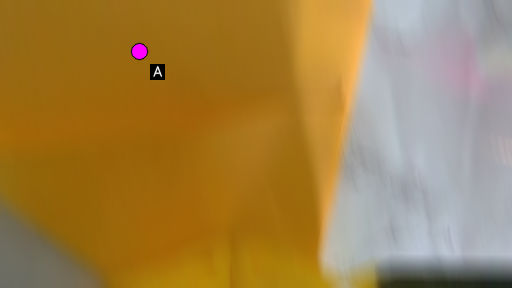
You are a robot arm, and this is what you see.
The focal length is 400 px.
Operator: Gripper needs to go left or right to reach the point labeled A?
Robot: left
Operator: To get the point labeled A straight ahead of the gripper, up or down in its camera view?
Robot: up
